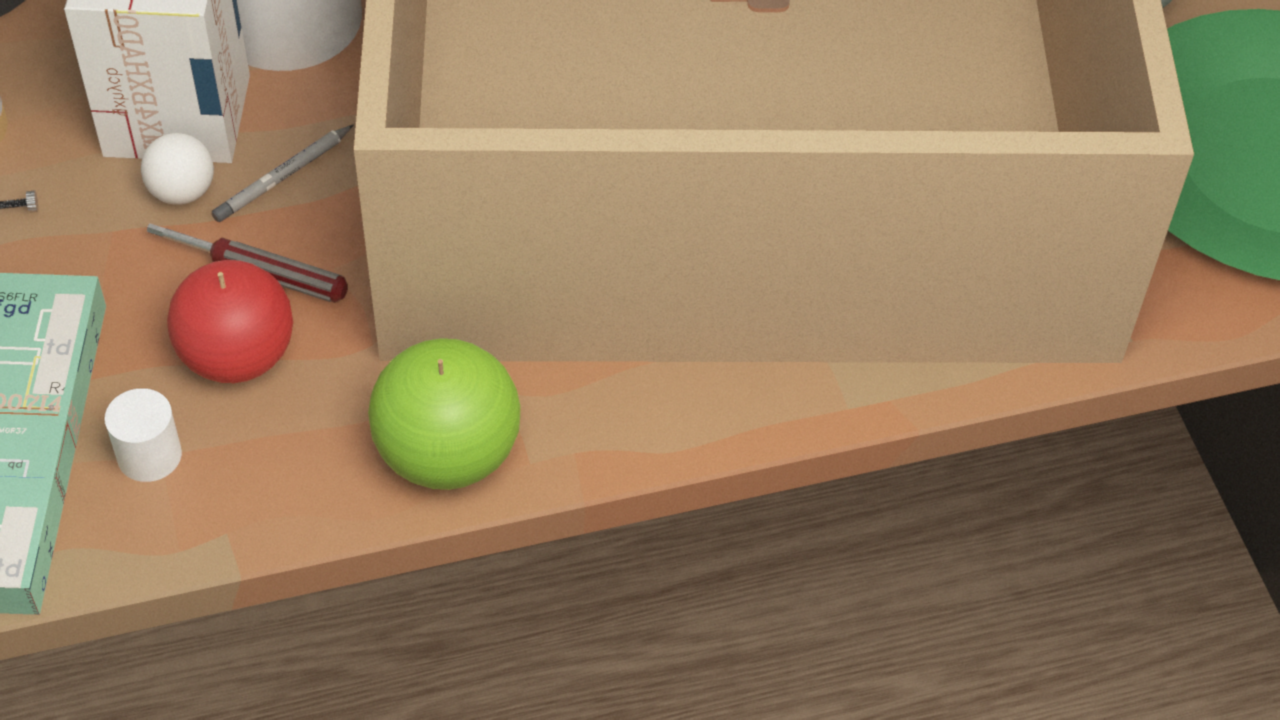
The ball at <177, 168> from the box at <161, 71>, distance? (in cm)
5.3 cm
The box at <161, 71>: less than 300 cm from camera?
Yep
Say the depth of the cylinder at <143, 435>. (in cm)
109.6 cm
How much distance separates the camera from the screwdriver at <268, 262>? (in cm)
118.9 cm
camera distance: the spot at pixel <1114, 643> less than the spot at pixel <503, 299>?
Nope
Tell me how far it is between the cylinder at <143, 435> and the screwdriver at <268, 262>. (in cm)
13.8 cm
